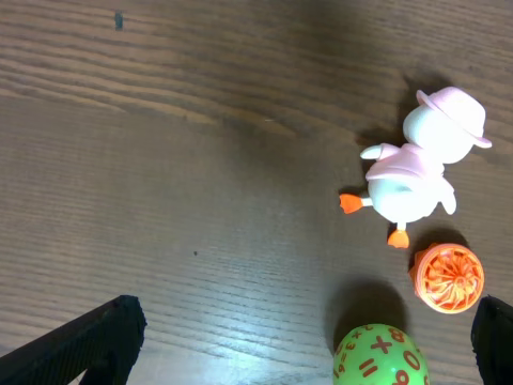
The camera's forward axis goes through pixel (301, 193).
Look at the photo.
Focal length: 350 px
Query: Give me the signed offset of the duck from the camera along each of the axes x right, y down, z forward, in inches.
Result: (2.9, -0.2, 9.2)
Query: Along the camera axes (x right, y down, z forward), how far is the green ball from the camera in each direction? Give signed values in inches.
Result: (1.9, 4.1, 8.7)
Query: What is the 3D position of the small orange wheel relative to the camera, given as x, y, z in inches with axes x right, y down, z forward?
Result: (4.3, 2.3, 10.1)
